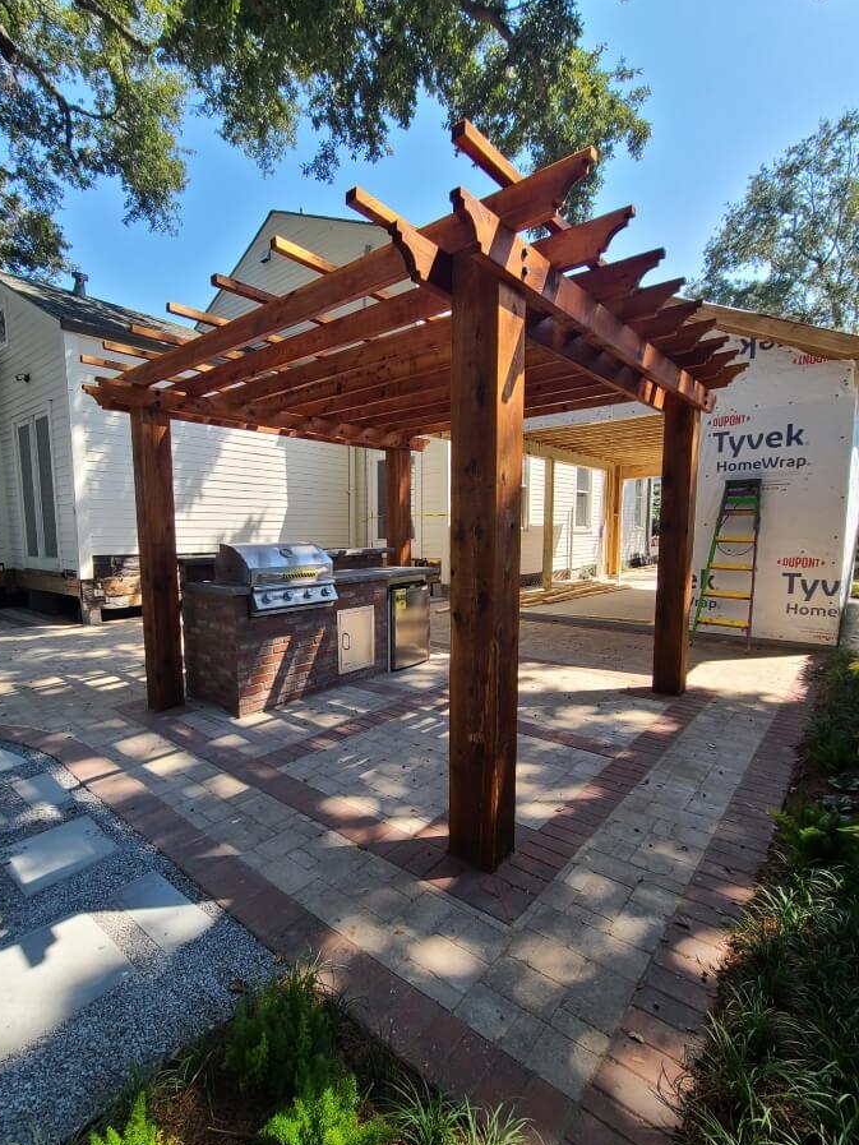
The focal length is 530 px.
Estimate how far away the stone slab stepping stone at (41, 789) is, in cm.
330.5
